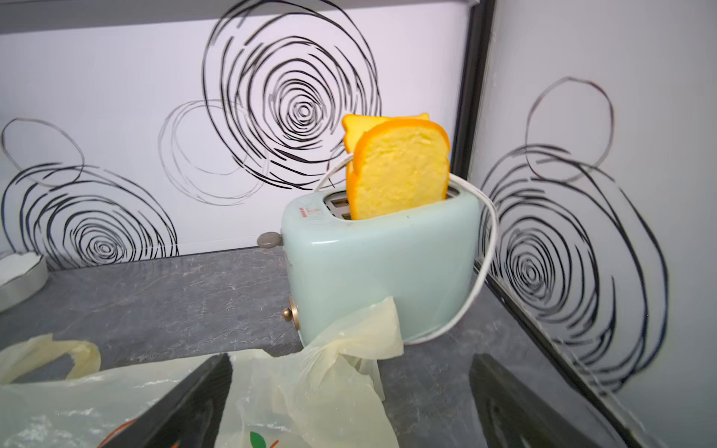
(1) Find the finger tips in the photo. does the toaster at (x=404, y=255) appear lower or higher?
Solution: Higher.
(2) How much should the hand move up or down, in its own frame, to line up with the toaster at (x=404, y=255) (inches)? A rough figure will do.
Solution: Down 2 inches.
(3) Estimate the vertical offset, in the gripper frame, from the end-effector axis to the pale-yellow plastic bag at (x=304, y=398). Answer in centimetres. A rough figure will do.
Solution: Down 12 centimetres.
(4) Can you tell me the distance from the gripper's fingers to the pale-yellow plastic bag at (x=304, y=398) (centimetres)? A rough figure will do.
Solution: Approx. 14 centimetres.
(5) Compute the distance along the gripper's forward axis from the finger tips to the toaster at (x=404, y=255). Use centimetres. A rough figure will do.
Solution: Approx. 14 centimetres.
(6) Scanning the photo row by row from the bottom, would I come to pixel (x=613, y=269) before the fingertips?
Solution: No.
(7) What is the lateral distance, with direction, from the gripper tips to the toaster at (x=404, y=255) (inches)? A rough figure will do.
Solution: Right 2 inches.
